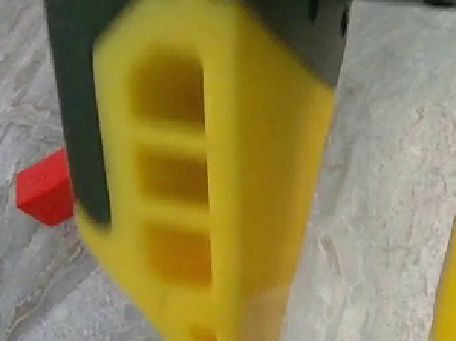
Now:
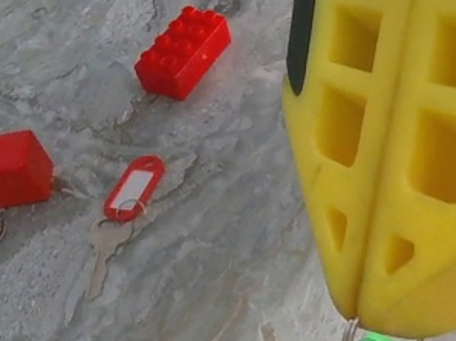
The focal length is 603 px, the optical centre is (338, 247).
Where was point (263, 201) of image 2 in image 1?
hidden
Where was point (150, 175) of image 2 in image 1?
hidden
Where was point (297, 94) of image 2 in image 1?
moved
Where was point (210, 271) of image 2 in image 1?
hidden
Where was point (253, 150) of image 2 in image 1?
hidden
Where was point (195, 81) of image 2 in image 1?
hidden
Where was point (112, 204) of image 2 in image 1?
hidden
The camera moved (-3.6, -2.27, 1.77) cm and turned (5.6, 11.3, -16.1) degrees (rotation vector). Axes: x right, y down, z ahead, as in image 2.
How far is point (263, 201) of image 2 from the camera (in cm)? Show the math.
Match in image 1: hidden, so can't triangulate
Estimated depth ≈ 33.0 cm
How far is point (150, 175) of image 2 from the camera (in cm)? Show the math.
Match in image 1: hidden, so can't triangulate
Estimated depth ≈ 34.4 cm
